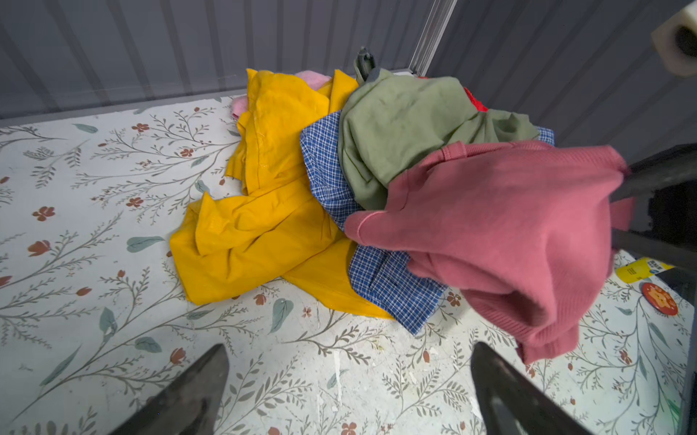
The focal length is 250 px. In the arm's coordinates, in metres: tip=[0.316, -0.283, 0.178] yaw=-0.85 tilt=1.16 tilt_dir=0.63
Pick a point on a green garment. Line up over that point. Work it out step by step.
Green garment: at (405, 115)
Going straight down, the gripper lands at: (308, 400)
Error right in the picture ≈ 0.073 m
Error up in the picture ≈ 0.236 m
Picture right, in the arm's axes = (cos(yaw), sin(yaw)) = (cos(-0.85), sin(-0.85)) = (0.660, -0.751)
Picture up, in the arm's axes = (-sin(yaw), cos(yaw)) = (0.751, 0.660)
Move = error right × picture right + error up × picture up = 0.073 × (0.660, -0.751) + 0.236 × (0.751, 0.660) = (0.225, 0.101) m
Target = tip + move = (0.316, -0.283) + (0.225, 0.101) = (0.541, -0.182) m
Length of the move = √(0.225² + 0.101²) = 0.247 m
Lined up already (within 0.02 m)? 0.247 ≥ 0.02, so no
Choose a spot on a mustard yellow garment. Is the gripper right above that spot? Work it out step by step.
Mustard yellow garment: at (243, 240)
Going straight down, the gripper lands at: (308, 400)
Error right in the picture ≈ -0.084 m
Error up in the picture ≈ 0.128 m
Picture right, in the arm's axes = (cos(yaw), sin(yaw)) = (cos(-0.85), sin(-0.85)) = (0.660, -0.751)
Picture up, in the arm's axes = (-sin(yaw), cos(yaw)) = (0.751, 0.660)
Move = error right × picture right + error up × picture up = -0.084 × (0.660, -0.751) + 0.128 × (0.751, 0.660) = (0.041, 0.148) m
Target = tip + move = (0.316, -0.283) + (0.041, 0.148) = (0.357, -0.135) m
Length of the move = √(0.041² + 0.148²) = 0.154 m
Lined up (within 0.02 m)? 0.154 ≥ 0.02, so no
